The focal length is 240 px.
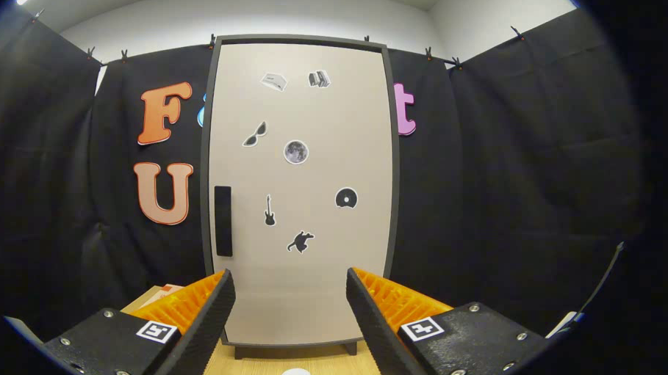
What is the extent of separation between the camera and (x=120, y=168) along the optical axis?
793 millimetres

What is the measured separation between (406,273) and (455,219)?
391 mm

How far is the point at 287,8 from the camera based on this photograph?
1071 mm

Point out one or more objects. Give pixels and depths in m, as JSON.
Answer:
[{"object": "dark handle", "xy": [223, 221], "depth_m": 0.375}, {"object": "shoe cabinet", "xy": [297, 193], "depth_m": 0.418}]

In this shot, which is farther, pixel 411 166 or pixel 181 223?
pixel 411 166

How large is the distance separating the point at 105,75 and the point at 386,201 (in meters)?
1.524

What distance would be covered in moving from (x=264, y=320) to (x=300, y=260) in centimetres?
18.6

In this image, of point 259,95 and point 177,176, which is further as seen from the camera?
point 177,176

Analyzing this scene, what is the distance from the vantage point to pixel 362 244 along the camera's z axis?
451mm

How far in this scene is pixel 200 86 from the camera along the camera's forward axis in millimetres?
863

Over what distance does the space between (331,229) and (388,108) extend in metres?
0.286

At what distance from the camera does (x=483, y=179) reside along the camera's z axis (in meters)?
0.895

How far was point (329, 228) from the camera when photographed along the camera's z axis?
0.436 metres

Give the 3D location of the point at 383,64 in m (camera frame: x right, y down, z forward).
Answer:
(0.113, -0.286, 0.434)

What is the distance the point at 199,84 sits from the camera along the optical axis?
2.828ft

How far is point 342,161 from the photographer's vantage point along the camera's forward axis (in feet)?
1.419

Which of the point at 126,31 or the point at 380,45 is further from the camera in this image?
the point at 126,31

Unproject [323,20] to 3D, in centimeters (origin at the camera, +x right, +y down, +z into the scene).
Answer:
(-0.9, -116.4, 114.1)
